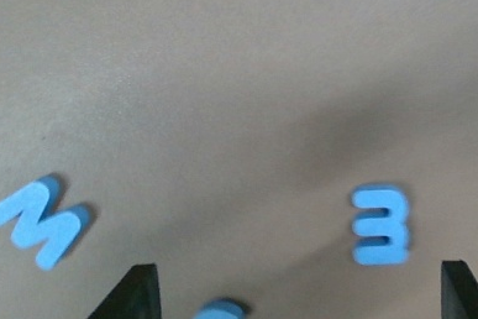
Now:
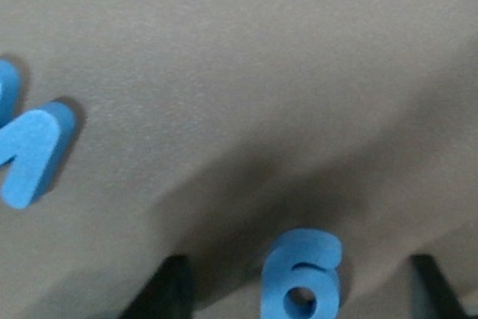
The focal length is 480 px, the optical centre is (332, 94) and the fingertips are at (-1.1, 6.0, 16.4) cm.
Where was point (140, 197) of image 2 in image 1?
[120, 268]
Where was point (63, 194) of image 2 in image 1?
[73, 261]
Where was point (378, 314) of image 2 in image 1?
out of view
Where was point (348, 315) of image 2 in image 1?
out of view
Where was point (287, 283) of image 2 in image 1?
out of view
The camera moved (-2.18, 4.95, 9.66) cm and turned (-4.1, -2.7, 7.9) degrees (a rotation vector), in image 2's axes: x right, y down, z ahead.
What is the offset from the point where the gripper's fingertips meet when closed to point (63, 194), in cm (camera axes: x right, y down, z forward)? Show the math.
In image 1: (73, 261)
Lens distortion: small
Without the rotation = (73, 261) rotated by (4.1, 2.7, -7.9) degrees = (129, 251)
Shift in x = 129 − 63 = 66 px
Pixels from centre = 129 − 332 = -203 px
Depth = (focal length × move right − pixels from centre × move ahead) / shift = (480 × (-2.18) − (-203) × 9.66) / 66 = (-1046.4 − (-1960.98)) / 66 = 914.58 / 66 = 13.9 cm
Right of the camera = (x − centre x) × depth / focal length = (63 − 332) × 13.9 / 480 = -7.8 cm
Down from the camera = (y − centre y) × depth / focal length = (194 − 94) × 13.9 / 480 = 2.9 cm
From the fingertips = (right, down, depth) − fingertips = (-7.8, 2.9, 13.9) − (-1.1, 6.0, 16.4) = (-6.7, -3.1, -2.5) cm
Would the fingertips close on that exact spot? no
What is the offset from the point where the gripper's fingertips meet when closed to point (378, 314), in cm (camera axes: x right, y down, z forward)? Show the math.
In image 1: out of view, so can't triangulate
Depth ≈ 15.3 cm
Right of the camera = (x − centre x) × depth / focal length = (378 − 332) × 15.3 / 480 = 1.5 cm
Down from the camera = (y − centre y) × depth / focal length = (314 − 94) × 15.3 / 480 = 7.0 cm
From the fingertips = (right, down, depth) − fingertips = (1.5, 7.0, 15.3) − (-1.1, 6.0, 16.4) = (2.6, 1.0, -1.1) cm
Would the fingertips close on that exact spot? maybe
